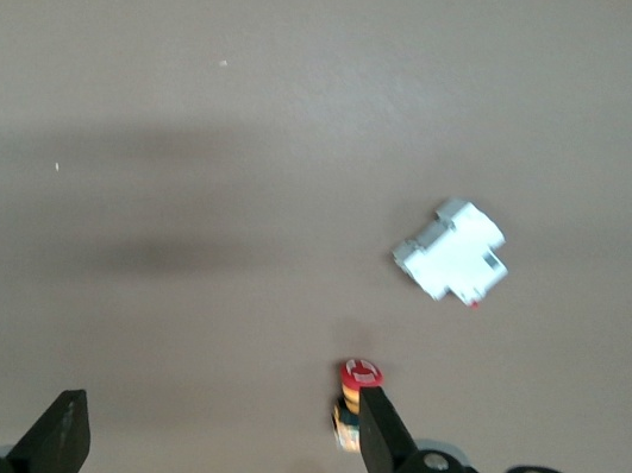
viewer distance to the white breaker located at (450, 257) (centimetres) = 38
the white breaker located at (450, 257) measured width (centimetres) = 8
